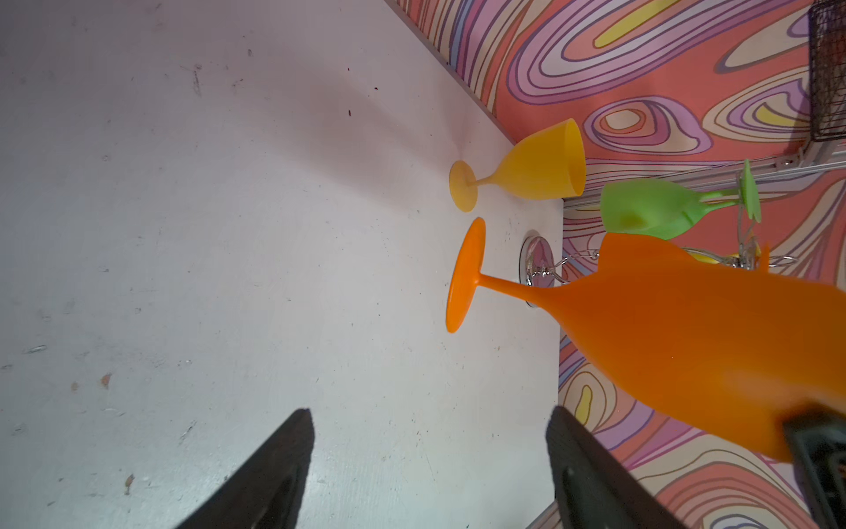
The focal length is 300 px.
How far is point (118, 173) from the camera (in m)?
0.189
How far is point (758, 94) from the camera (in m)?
0.483
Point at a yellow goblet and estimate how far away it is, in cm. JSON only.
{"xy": [542, 169], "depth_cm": 35.0}
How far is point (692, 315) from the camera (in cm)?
13.7
